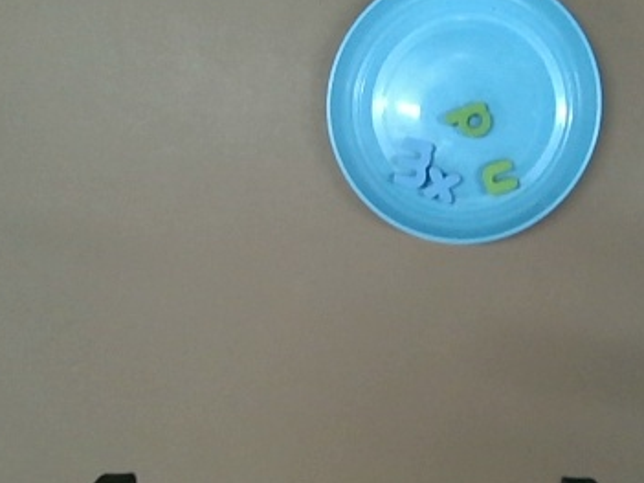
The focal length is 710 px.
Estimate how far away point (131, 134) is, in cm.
56.8
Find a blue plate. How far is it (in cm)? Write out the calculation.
Position in the image: (463, 103)
Endpoints: (329, 104), (600, 104)
Size in pixels = 600 − 329 = 271 px
Physical size ≈ 19.6 cm
Distance = focal length × physical size ÷ size in pixels = 710 × 19.6 ÷ 271 = 51.4 cm
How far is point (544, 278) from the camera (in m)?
0.551
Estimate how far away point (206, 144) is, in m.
0.563
